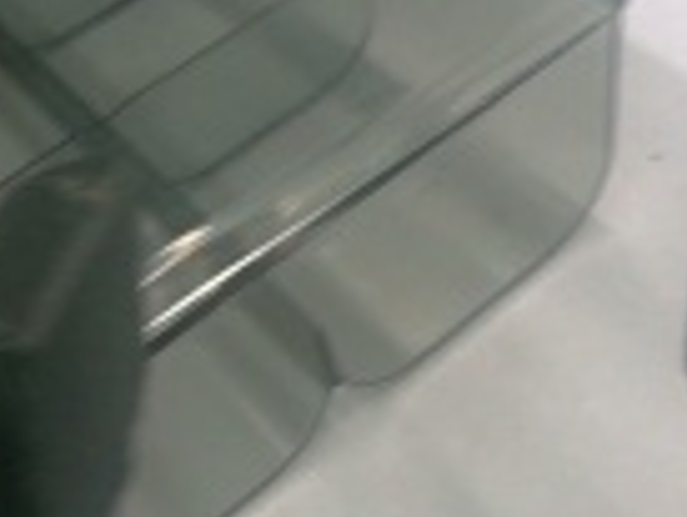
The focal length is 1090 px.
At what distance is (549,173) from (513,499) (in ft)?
0.163

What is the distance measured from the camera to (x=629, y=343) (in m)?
0.170

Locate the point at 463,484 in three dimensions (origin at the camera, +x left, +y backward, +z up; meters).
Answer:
(-0.018, -0.160, -0.033)

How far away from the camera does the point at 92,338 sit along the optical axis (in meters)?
0.084

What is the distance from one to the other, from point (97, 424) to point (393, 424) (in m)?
0.089

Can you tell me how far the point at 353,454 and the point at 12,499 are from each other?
9.6 cm

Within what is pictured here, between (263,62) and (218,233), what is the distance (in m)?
0.097

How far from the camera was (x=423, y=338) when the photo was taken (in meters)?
0.174

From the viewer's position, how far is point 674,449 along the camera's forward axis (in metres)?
0.158

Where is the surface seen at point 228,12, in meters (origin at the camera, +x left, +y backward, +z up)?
(0.025, -0.238, 0.054)

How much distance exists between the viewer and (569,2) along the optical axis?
0.155 metres

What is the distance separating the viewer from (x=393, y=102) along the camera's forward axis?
14.8 centimetres

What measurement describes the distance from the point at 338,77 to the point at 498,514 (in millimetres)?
98

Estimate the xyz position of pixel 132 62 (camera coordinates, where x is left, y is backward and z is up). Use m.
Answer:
(0.045, -0.233, 0.042)

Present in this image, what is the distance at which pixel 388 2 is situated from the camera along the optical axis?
8.28 inches

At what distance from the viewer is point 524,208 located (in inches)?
6.73

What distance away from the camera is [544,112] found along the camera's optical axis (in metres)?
0.157

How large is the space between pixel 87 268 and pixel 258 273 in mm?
52
